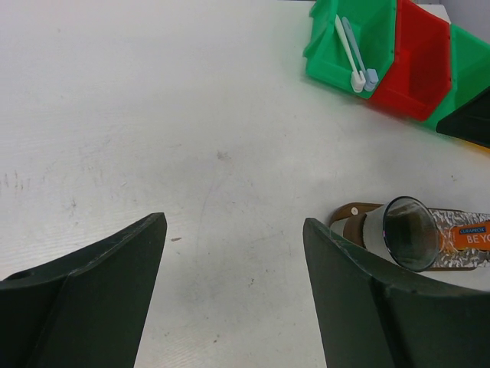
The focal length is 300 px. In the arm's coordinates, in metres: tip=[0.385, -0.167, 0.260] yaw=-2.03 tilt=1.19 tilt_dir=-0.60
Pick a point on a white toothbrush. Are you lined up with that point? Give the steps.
White toothbrush: at (357, 80)
Where the gripper would land if lowered vertically: (174, 252)
Gap right in the image ≈ 0.250 m
Gap up in the image ≈ 0.262 m
Image right, in the arm's axes = (cos(yaw), sin(yaw)) = (cos(-2.03), sin(-2.03)) = (-0.443, -0.896)
Image up, in the arm's axes = (-sin(yaw), cos(yaw)) = (0.896, -0.443)
Move = gap right × image right + gap up × image up = 0.250 × (-0.443, -0.896) + 0.262 × (0.896, -0.443) = (0.124, -0.340) m
Goal = tip + move = (0.385, -0.167) + (0.124, -0.340) = (0.509, -0.507) m
Distance to move = √(0.124² + (-0.340)²) = 0.362 m
Lined up (within 0.02 m)? 0.362 ≥ 0.02, so no
